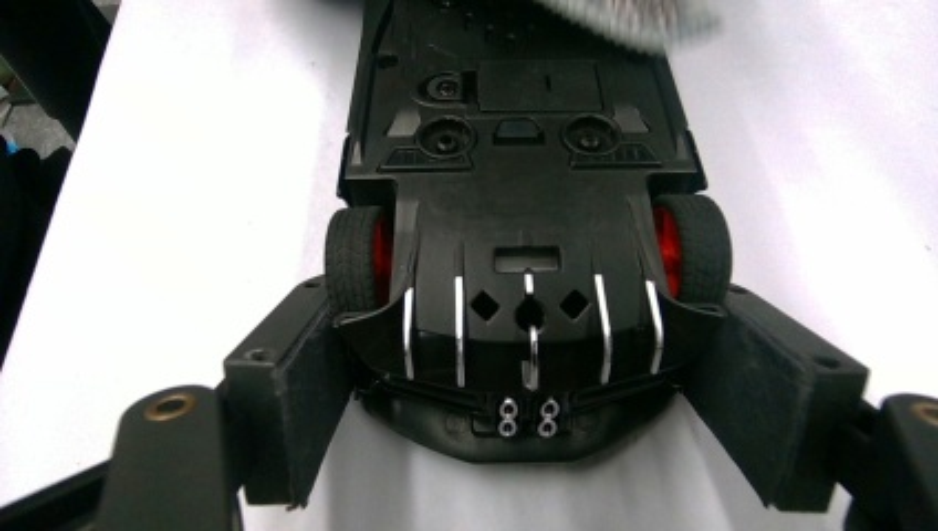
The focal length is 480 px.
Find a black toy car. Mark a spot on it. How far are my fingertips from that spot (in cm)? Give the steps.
Where the fingertips would meet: pixel (506, 293), depth: about 11.2 cm
Black toy car: pixel (529, 257), depth: about 7.1 cm
Forward = object depth - fingertip depth = 7.1 - 11.2 = -4.1 cm
Right of the fingertips: about 0.0 cm
Down from the fingertips: about -0.8 cm
Distance = sqrt(forward^2 + right^2 + down^2) = sqrt((-4.1)^2 + 0.0^2 + (-0.8)^2) = 4.2 cm
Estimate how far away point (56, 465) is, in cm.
9.9
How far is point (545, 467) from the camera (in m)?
0.097
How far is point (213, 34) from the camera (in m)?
0.158
